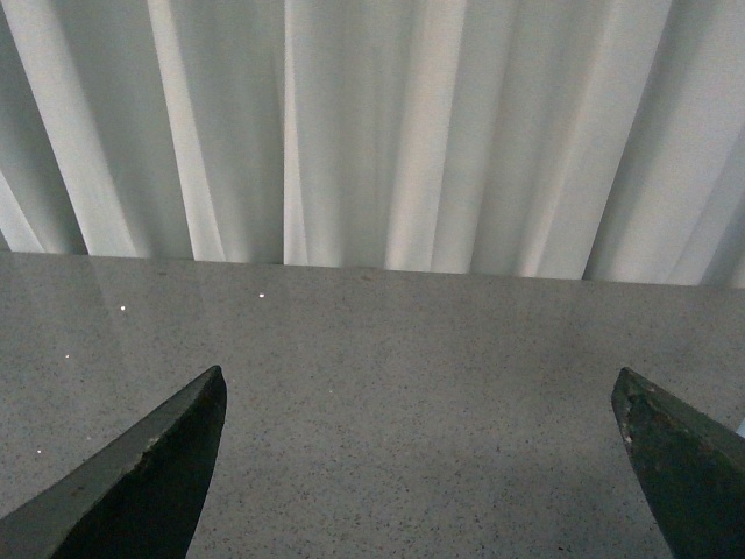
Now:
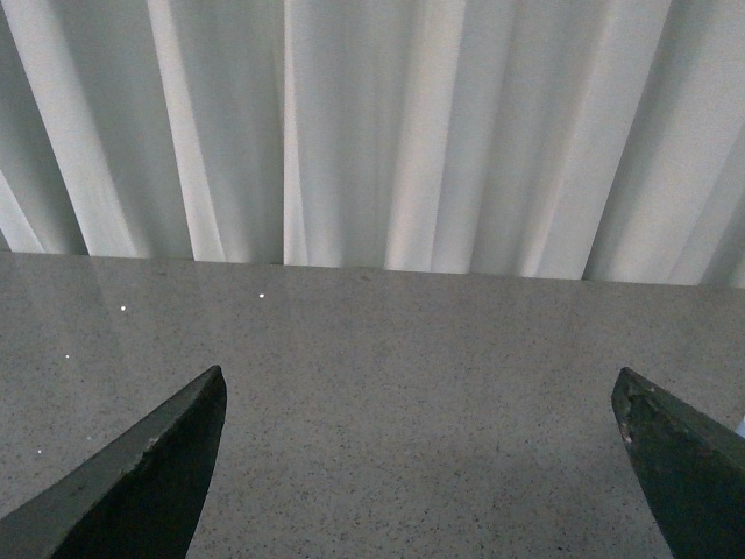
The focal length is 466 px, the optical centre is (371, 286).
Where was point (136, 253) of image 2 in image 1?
[136, 252]
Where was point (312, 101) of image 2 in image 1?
[312, 101]
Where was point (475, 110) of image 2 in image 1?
[476, 109]
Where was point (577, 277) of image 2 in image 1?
[578, 277]
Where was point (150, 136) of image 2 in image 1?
[150, 136]
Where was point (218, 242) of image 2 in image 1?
[218, 242]
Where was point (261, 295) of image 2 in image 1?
[261, 295]
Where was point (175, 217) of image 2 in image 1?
[174, 216]
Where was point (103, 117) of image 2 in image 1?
[102, 116]
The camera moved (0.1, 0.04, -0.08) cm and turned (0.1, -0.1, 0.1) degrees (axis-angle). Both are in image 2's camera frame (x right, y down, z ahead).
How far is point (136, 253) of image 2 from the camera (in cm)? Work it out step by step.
Same point in image 1: (136, 252)
Lens distortion: small
With the camera's turn undone = (136, 252) rotated by (-0.1, 0.1, -0.1) degrees = (137, 253)
Shift in x = 137 − 136 = 1 px, too small to triangulate
Estimated depth ≈ 69.7 cm
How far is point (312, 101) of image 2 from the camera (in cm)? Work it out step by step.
Same point in image 1: (312, 101)
Lens distortion: small
With the camera's turn undone = (312, 101) rotated by (-0.1, 0.1, -0.1) degrees = (313, 102)
Shift in x = 313 − 312 = 1 px, too small to triangulate
Estimated depth ≈ 54.3 cm
